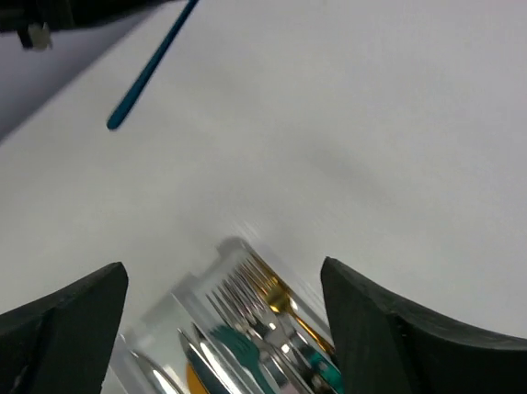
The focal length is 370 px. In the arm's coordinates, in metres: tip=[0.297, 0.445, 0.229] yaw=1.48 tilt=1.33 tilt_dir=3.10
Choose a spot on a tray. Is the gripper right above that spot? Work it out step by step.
Tray: pixel (205, 287)
Spot straight below the gripper: (281, 335)
Offset right in the picture ≈ -0.068 m
Offset up in the picture ≈ 0.047 m
Picture right, in the arm's axes = (cos(yaw), sin(yaw)) = (cos(1.48), sin(1.48)) = (0.091, 0.996)
Picture up, in the arm's axes = (-sin(yaw), cos(yaw)) = (-0.996, 0.091)
Move = offset right * picture right + offset up * picture up = -0.068 * (0.091, 0.996) + 0.047 * (-0.996, 0.091) = (-0.053, -0.063) m
Goal = tip + move = (0.297, 0.445) + (-0.053, -0.063) = (0.244, 0.382) m
Distance to move = sqrt((-0.053)^2 + (-0.063)^2) = 0.082 m
Lined up (within 0.02 m)? 0.082 >= 0.02, so no
